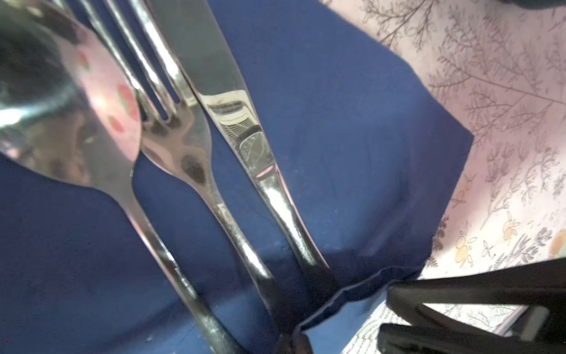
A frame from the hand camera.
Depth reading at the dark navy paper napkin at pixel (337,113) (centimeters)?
approx. 11.6 cm
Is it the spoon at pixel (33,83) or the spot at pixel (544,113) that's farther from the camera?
the spot at pixel (544,113)
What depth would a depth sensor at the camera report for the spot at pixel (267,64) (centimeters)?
approx. 10.0 cm
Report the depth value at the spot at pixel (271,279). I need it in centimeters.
approx. 11.7 cm
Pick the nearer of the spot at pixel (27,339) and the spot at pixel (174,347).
the spot at pixel (27,339)
